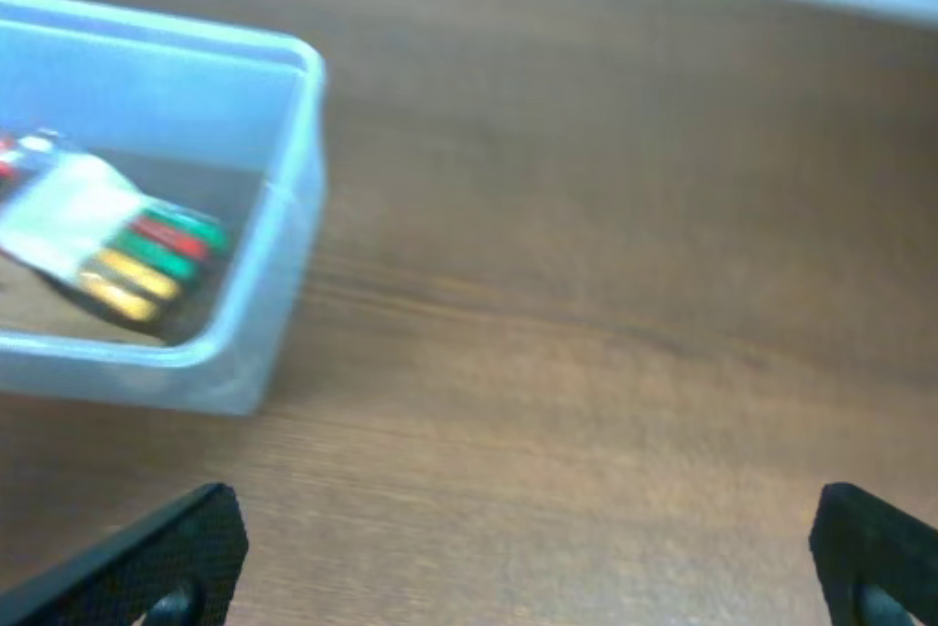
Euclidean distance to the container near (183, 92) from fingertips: 34cm
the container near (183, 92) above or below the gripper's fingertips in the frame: above
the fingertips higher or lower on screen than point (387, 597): higher
